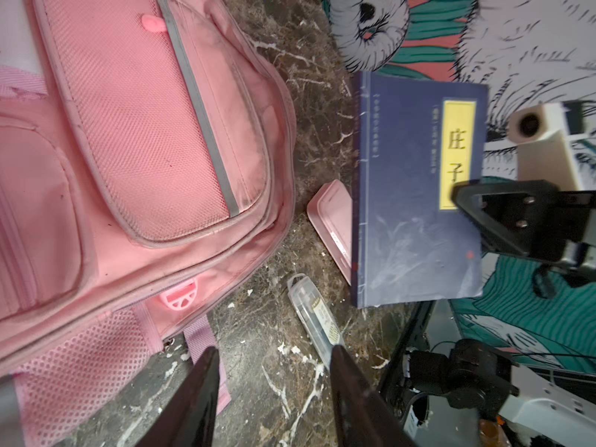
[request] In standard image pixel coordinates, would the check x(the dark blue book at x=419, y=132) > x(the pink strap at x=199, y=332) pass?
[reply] Yes
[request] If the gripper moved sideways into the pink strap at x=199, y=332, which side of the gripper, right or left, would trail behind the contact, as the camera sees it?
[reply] Right
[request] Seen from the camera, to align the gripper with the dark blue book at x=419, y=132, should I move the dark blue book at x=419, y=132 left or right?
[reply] Left
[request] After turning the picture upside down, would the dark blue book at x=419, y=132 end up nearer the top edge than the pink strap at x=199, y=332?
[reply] No
